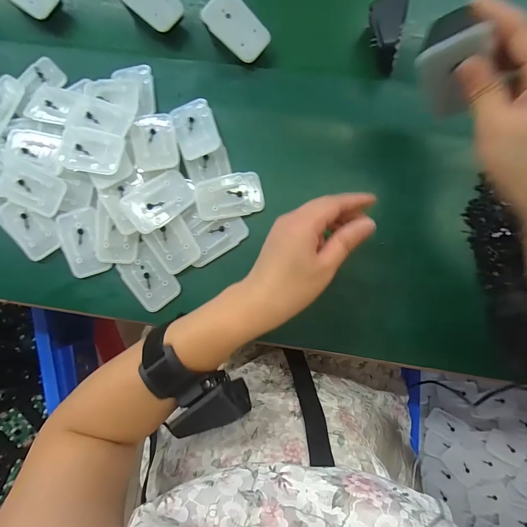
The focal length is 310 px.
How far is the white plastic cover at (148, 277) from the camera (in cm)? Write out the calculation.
Endpoints: (116, 264), (159, 310)
Physical size ≈ 6.6 cm
Size in the image = sqrt((159 - 116)^2 + (310 - 264)^2) = 63 px
Distance = focal length * physical size / size in the image = 310 * 6.6 / 63 = 32.5 cm
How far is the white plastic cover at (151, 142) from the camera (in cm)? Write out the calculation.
Endpoints: (149, 114), (159, 170)
Physical size ≈ 6.0 cm
Size in the image = sqrt((159 - 149)^2 + (170 - 114)^2) = 57 px
Distance = focal length * physical size / size in the image = 310 * 6.0 / 57 = 32.6 cm
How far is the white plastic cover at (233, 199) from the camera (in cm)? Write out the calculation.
Endpoints: (195, 202), (262, 190)
Physical size ≈ 7.2 cm
Size in the image = sqrt((262 - 195)^2 + (202 - 190)^2) = 68 px
Distance = focal length * physical size / size in the image = 310 * 7.2 / 68 = 32.8 cm
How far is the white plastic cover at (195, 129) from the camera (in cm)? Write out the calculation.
Endpoints: (187, 103), (204, 155)
Physical size ≈ 5.9 cm
Size in the image = sqrt((204 - 187)^2 + (155 - 103)^2) = 55 px
Distance = focal length * physical size / size in the image = 310 * 5.9 / 55 = 33.3 cm
